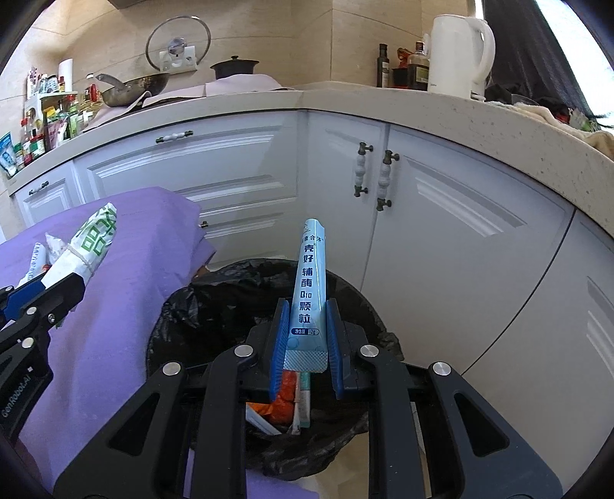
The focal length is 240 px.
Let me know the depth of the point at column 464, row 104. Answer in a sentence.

The z-distance from the camera to the point at column 464, row 104 is 7.7 inches.

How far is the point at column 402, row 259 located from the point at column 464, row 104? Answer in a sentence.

As the crow flies, the point at column 402, row 259 to the point at column 464, row 104 is 12.0 inches.

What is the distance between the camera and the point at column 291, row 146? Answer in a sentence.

The depth of the point at column 291, row 146 is 28.7 inches.

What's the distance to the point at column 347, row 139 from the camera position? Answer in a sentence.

In this image, the depth of the point at column 347, row 139 is roughly 20.2 inches.

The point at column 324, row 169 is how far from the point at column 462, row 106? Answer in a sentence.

The straight-line distance between the point at column 462, row 106 and the point at column 324, row 169 is 19.2 inches.

